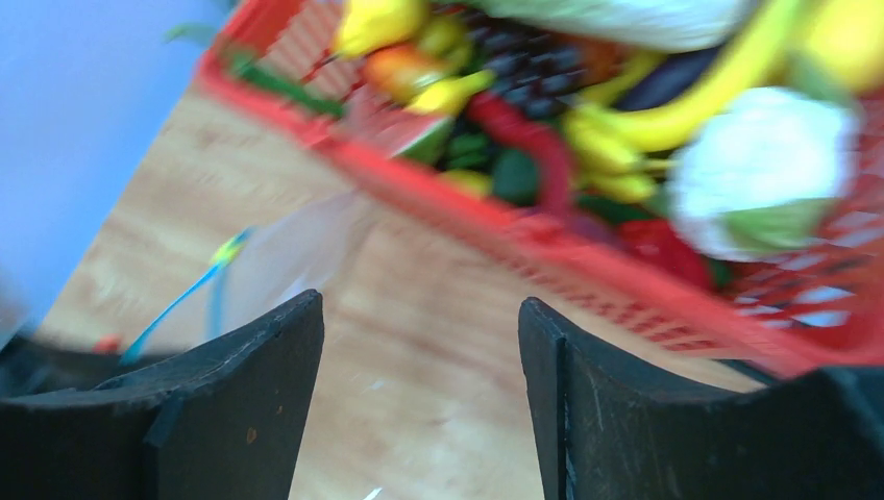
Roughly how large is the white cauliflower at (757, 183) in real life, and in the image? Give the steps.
Real size ≈ 11.7 cm
Edge pixels: (735, 260), (786, 88)
Size in pixels = √((786 − 735)² + (260 − 88)²) = 179 px
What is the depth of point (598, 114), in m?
0.374
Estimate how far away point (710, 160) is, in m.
0.285
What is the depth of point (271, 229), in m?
0.575
